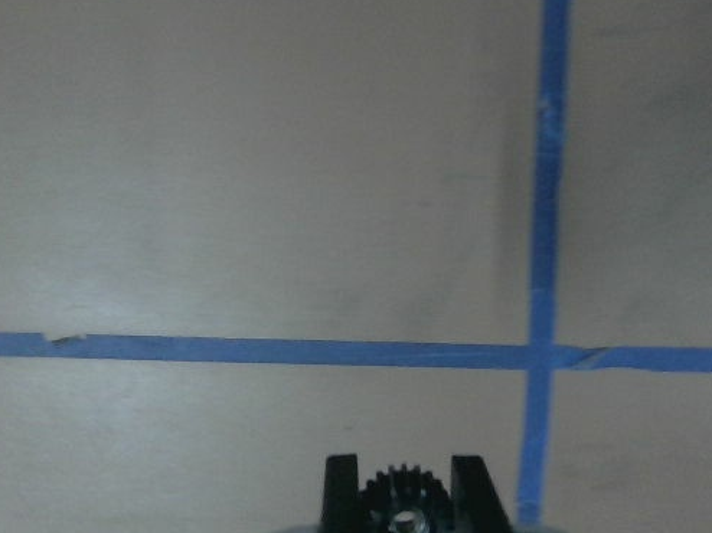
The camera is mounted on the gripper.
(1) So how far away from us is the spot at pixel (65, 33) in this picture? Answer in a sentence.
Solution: The spot at pixel (65, 33) has a depth from the camera of 235 millimetres.
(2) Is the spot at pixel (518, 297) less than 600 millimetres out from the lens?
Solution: yes
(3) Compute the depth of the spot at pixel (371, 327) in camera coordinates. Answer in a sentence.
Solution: The spot at pixel (371, 327) lies at roughly 257 millimetres from the camera.
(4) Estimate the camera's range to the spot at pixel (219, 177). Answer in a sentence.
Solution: Relative to the camera, the spot at pixel (219, 177) sits at a depth of 245 millimetres.
